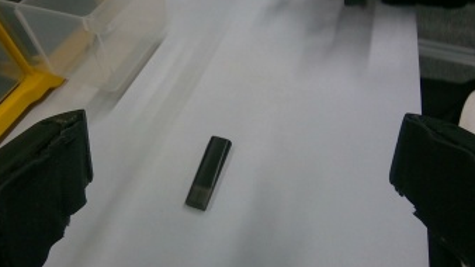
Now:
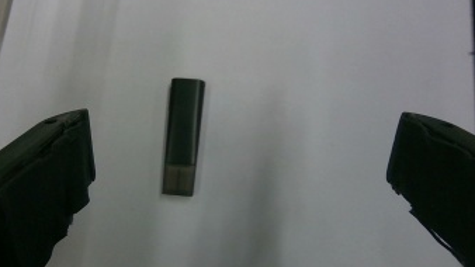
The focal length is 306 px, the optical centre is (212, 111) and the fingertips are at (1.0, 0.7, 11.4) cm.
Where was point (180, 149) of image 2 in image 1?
[206, 175]
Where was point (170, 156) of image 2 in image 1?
[198, 179]
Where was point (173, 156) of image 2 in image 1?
[200, 179]
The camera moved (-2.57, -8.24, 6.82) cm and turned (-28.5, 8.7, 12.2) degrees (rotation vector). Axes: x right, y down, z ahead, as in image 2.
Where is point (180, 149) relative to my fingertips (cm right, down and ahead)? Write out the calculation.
Same point in image 1: (206, 175)
Lens distortion: small
Without the rotation = (206, 175) rotated by (28.5, -8.7, -12.2) degrees = (155, 25)
Disparity in y = 25 - 149 = -124 px
Pixels from centre = 25 - 111 = -86 px
Depth = (focal length * move down - pixels from centre * move ahead) / disparity = (306 * (-8.24) - (-86) * 6.82) / (-124) = (-2521.44 - (-586.52)) / (-124) = -1934.92 / (-124) = 15.6 cm
Right of the camera = (x - centre x) * depth / focal length = (180 - 212) * 15.6 / 306 = -1.6 cm
Down from the camera = (y - centre y) * depth / focal length = (149 - 111) * 15.6 / 306 = 1.9 cm
From the fingertips = (right, down, depth) - fingertips = (-1.6, 1.9, 15.6) - (1.0, 0.7, 11.4) = (-2.6, 1.2, 4.2) cm
Between the fingers? no
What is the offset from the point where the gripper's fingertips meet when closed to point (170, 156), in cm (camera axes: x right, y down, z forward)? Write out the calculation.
Same point in image 1: (198, 179)
Lens distortion: small
Without the rotation = (198, 179) rotated by (28.5, -8.7, -12.2) degrees = (148, 31)
Disparity in y = 31 - 156 = -125 px
Pixels from centre = 31 - 111 = -80 px
Depth = (focal length * move down - pixels from centre * move ahead) / disparity = (306 * (-8.24) - (-80) * 6.82) / (-125) = (-2521.44 - (-545.6)) / (-125) = -1975.84 / (-125) = 15.8 cm
Right of the camera = (x - centre x) * depth / focal length = (170 - 212) * 15.8 / 306 = -2.2 cm
Down from the camera = (y - centre y) * depth / focal length = (156 - 111) * 15.8 / 306 = 2.3 cm
From the fingertips = (right, down, depth) - fingertips = (-2.2, 2.3, 15.8) - (1.0, 0.7, 11.4) = (-3.2, 1.6, 4.4) cm
Between the fingers? no
